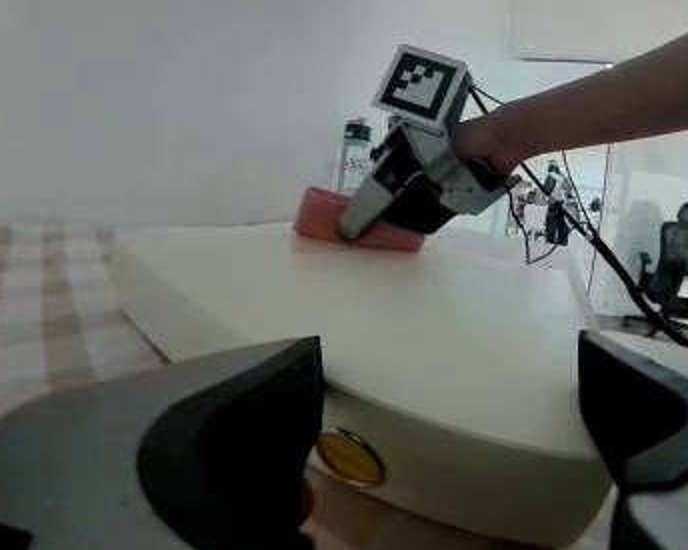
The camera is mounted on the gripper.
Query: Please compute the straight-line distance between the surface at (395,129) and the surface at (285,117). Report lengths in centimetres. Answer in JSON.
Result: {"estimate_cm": 47.8}
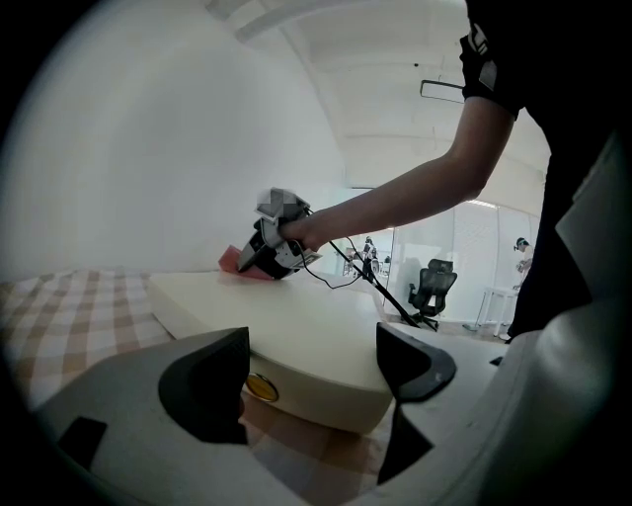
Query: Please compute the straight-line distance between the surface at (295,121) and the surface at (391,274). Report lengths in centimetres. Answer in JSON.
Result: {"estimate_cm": 278.9}
